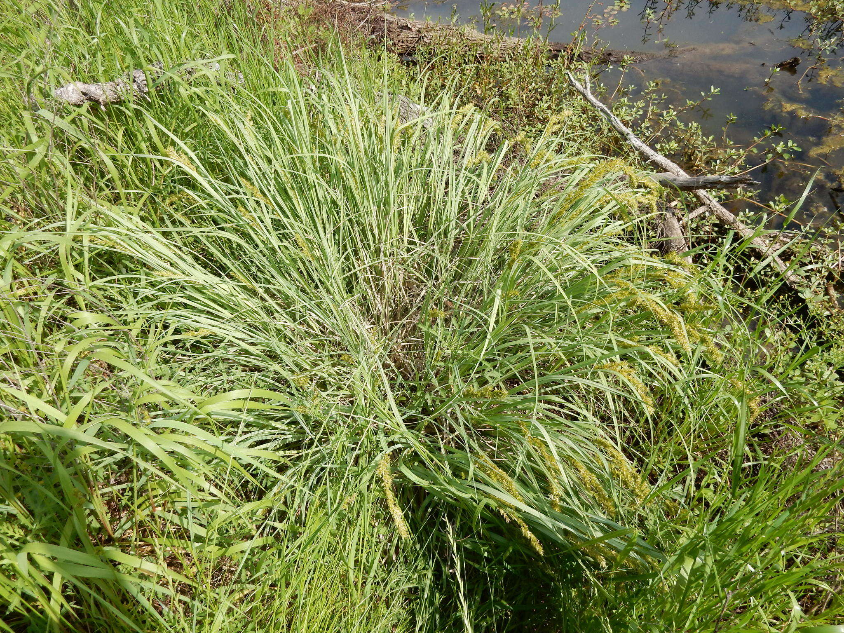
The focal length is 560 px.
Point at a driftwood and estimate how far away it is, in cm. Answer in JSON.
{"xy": [475, 40], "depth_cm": 201.6}
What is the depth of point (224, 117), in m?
1.065
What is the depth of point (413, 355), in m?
1.040
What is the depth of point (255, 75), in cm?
120.9
